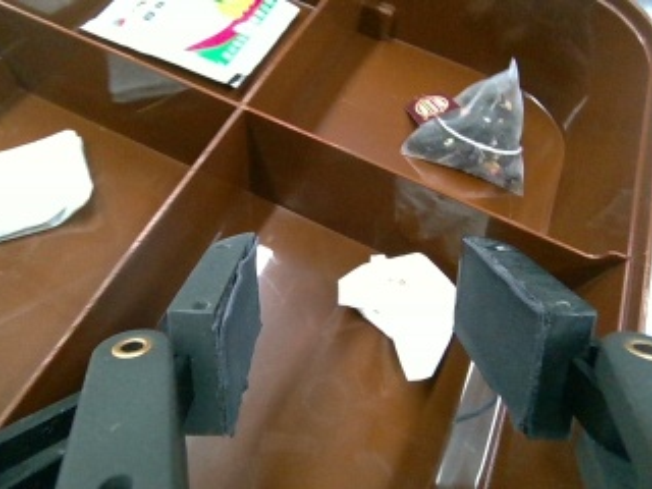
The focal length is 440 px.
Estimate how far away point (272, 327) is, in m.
0.159
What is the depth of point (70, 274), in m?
0.161
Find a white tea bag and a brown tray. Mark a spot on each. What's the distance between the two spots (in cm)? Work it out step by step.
White tea bag: at (404, 306), depth ~ 15.1 cm
Brown tray: at (632, 153), depth ~ 14.6 cm
Offset across the image ~ 9.1 cm
Depth offset = 15.1 - 14.6 = 0.5 cm
Straight-line distance = sqrt(offset across the image**2 + depth offset**2) = sqrt(9.1**2 + 0.5**2) = 9.1 cm
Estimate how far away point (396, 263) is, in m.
0.149
